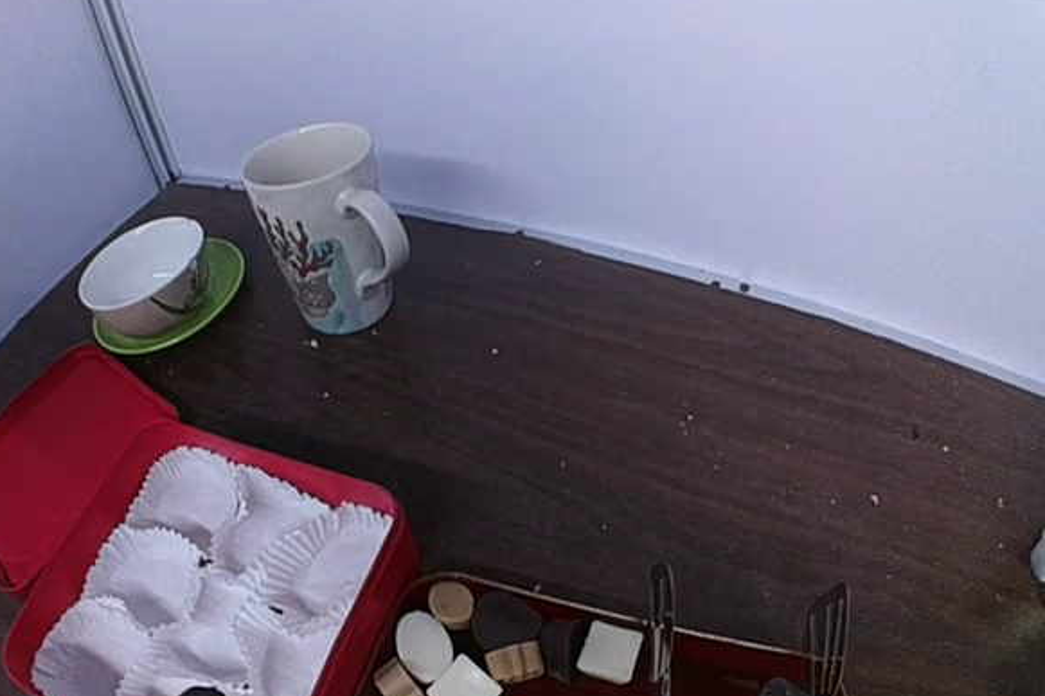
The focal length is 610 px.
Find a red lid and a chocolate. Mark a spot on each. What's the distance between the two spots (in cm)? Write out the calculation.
Red lid: at (24, 482), depth ≈ 38.3 cm
Chocolate: at (508, 621), depth ≈ 29.0 cm
Offset across the image ≈ 37.2 cm
Depth offset = 38.3 - 29.0 = 9.3 cm
Straight-line distance = sqrt(offset across the image^2 + depth offset^2) = sqrt(37.2^2 + 9.3^2) = 38.3 cm
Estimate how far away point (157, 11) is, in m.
0.513
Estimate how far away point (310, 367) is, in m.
0.437
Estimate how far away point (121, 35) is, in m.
0.541
